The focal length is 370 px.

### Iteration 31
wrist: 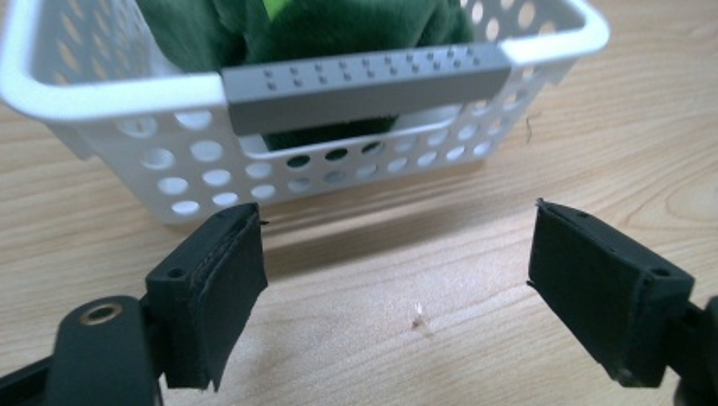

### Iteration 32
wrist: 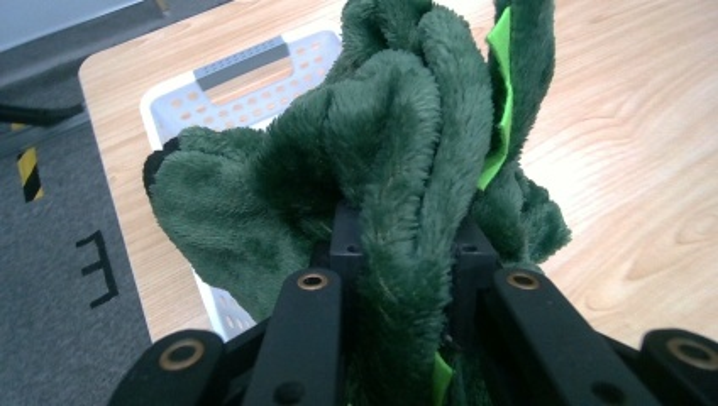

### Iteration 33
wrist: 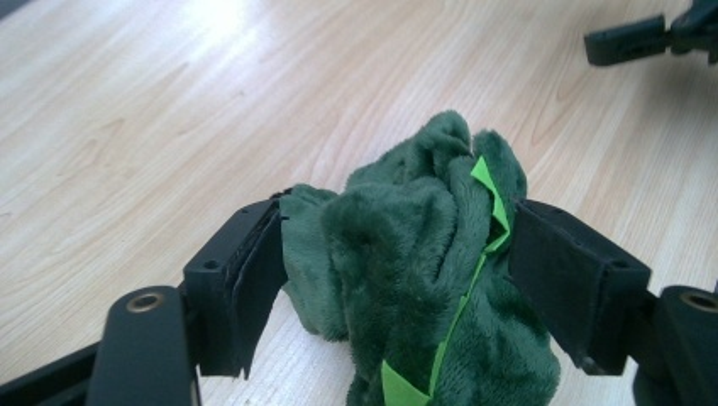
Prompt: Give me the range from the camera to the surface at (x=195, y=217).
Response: around 25.1 cm

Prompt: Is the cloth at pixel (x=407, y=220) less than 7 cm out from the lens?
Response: no

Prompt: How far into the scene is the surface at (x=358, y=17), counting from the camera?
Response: around 32.9 cm

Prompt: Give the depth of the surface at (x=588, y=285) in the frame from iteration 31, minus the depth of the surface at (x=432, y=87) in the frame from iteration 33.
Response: -21.5 cm

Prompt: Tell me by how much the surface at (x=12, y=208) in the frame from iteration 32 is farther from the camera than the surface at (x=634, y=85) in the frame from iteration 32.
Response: around 64.9 cm

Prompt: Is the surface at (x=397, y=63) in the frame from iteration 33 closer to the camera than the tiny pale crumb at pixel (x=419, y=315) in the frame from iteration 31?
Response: no

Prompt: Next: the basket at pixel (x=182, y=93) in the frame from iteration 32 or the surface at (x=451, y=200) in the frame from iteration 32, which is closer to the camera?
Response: the surface at (x=451, y=200) in the frame from iteration 32

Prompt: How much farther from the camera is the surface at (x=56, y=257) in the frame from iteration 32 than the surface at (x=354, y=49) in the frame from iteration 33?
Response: 64.0 cm

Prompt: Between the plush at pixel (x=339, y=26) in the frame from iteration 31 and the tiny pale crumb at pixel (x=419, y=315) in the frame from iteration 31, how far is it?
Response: around 10.4 cm

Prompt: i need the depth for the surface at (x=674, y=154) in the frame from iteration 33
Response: around 26.1 cm

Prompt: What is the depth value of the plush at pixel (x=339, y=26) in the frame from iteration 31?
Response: around 10.5 cm

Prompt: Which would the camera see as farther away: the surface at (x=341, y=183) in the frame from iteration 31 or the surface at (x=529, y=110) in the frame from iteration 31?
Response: the surface at (x=529, y=110) in the frame from iteration 31

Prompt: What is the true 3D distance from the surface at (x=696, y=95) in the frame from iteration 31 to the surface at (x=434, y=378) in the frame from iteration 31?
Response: around 25.7 cm

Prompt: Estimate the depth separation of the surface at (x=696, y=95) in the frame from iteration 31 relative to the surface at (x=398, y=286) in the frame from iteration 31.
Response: around 9.1 cm

